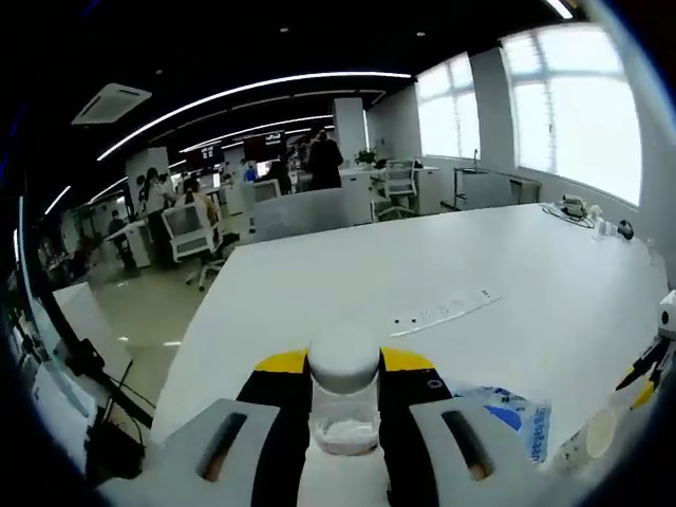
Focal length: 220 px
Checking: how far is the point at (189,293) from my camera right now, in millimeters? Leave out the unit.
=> 2086
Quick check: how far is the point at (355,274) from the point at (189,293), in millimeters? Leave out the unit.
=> 2384
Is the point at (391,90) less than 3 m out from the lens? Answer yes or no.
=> no
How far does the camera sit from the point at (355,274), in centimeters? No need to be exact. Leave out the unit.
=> 59
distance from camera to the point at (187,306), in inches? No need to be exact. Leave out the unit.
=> 73
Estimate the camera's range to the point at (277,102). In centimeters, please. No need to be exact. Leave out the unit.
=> 450
